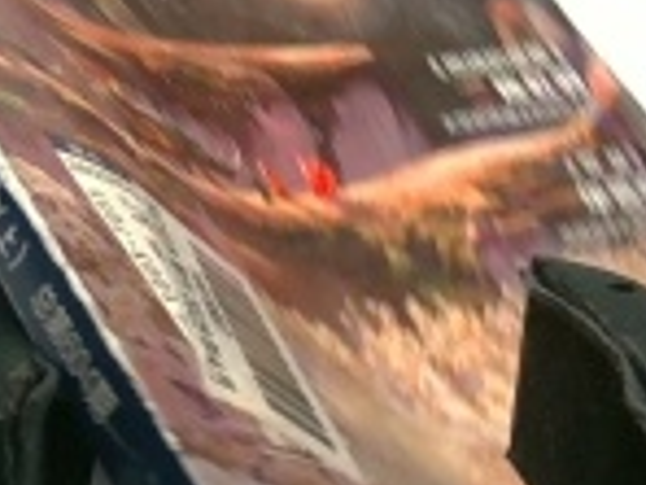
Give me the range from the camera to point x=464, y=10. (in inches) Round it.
9
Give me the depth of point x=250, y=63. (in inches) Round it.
7
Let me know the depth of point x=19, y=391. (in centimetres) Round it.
7
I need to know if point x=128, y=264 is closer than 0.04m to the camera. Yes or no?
No
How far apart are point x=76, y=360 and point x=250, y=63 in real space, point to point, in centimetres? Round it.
10
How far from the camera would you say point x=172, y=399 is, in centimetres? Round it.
8
